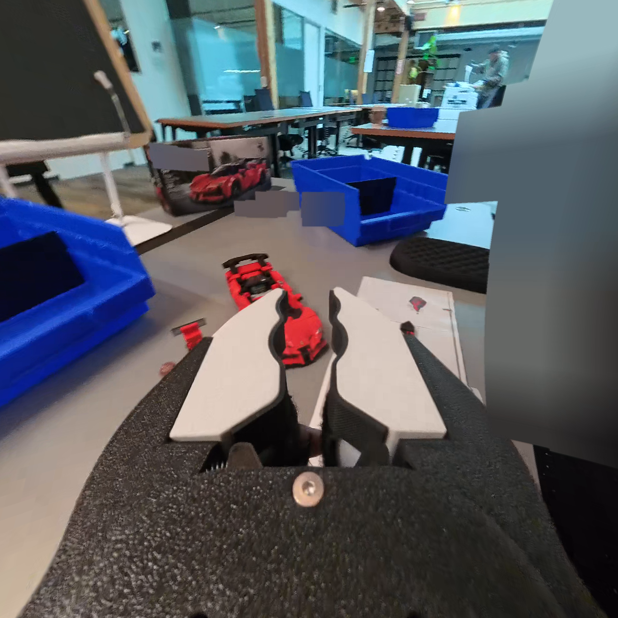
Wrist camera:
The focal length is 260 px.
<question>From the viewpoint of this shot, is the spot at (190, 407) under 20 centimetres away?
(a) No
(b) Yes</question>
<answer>(b) Yes</answer>
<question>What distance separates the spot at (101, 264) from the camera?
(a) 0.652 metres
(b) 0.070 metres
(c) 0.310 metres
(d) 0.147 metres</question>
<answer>(c) 0.310 metres</answer>
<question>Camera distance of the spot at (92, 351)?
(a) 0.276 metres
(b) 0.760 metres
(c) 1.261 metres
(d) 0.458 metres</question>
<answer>(a) 0.276 metres</answer>
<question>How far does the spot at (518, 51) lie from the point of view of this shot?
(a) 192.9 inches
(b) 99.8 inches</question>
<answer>(a) 192.9 inches</answer>
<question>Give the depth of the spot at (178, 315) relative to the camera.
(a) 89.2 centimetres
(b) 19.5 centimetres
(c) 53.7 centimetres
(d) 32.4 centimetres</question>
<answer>(d) 32.4 centimetres</answer>
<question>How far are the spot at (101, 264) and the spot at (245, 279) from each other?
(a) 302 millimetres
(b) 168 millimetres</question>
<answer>(b) 168 millimetres</answer>
